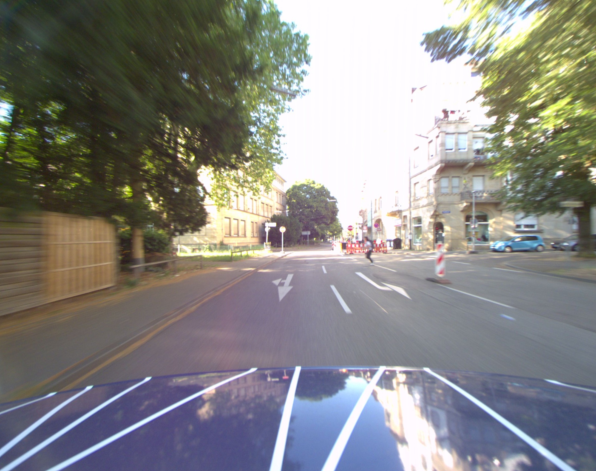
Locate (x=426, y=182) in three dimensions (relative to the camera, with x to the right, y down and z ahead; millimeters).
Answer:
(13477, -5532, 26224)

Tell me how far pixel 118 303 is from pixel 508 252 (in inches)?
1046

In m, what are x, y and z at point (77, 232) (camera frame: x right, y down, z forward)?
(-4.89, -0.06, 5.54)

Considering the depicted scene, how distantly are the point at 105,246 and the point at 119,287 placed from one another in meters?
1.78

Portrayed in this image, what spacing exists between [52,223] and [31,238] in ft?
1.62

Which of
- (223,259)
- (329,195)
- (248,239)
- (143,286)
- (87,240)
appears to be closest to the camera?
(87,240)

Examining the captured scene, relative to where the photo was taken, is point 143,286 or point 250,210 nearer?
point 143,286

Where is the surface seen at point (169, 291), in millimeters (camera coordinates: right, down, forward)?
(-3972, 1724, 7659)

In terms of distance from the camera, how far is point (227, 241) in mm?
33543

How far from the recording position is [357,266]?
51.1 feet

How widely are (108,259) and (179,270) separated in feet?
19.7

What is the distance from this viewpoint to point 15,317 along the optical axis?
429 centimetres

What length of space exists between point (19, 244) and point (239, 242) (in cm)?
3298

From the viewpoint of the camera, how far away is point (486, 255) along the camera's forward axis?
20.9 metres

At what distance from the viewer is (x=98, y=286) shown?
20.0ft

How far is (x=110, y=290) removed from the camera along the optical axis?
6.48 meters

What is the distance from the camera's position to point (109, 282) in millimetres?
6448

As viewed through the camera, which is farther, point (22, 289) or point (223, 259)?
point (223, 259)

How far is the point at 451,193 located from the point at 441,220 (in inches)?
105

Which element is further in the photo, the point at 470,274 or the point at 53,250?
the point at 470,274

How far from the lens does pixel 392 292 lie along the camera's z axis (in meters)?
7.88

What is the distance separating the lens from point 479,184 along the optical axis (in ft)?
80.1

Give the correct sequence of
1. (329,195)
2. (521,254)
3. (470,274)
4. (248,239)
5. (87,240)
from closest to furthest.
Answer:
(87,240) → (470,274) → (521,254) → (248,239) → (329,195)
